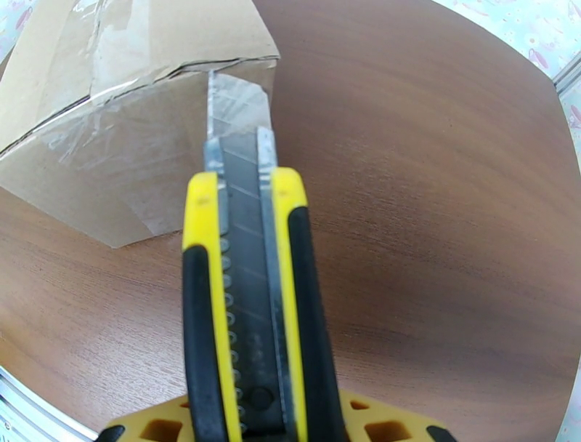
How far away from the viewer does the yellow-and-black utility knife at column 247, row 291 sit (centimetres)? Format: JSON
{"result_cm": 7.0}
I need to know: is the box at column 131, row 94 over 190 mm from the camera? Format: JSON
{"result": false}
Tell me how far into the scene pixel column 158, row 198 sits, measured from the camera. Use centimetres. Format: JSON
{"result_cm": 16.4}
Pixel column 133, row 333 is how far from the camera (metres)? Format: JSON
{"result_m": 0.218}
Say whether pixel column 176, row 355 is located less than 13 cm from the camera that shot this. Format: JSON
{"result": false}
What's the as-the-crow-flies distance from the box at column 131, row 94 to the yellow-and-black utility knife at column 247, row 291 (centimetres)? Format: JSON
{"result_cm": 7.2}
